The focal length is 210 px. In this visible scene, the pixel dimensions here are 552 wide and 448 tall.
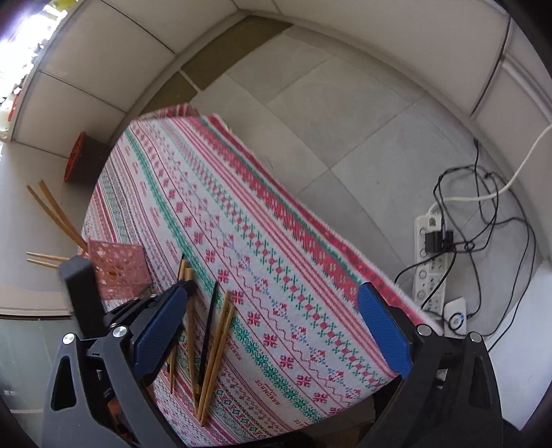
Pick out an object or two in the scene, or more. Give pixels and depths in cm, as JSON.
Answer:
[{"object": "patterned tablecloth", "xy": [276, 241], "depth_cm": 20.5}, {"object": "power strip", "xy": [422, 274], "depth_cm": 33.1}, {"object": "holder", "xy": [119, 269], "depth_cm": 23.4}]

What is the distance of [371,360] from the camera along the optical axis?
0.152m

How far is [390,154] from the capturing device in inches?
15.95

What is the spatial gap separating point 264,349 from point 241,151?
0.245m

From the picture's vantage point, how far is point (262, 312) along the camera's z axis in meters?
0.203

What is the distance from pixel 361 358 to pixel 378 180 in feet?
1.218

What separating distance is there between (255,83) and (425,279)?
722mm

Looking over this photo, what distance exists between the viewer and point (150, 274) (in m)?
0.281

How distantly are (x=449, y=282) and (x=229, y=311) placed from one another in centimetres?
42.4

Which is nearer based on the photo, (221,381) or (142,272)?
(221,381)

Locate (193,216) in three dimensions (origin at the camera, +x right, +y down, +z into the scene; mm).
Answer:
(-100, -14, 255)

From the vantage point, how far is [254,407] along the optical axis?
19.0cm

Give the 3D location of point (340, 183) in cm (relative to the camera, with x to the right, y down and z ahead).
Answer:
(15.0, -9.7, 44.6)

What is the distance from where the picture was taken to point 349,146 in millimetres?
445

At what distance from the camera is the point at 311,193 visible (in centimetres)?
47.0

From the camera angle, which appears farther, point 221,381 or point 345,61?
point 345,61

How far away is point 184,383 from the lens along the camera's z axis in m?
0.236

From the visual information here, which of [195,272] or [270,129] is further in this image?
[270,129]
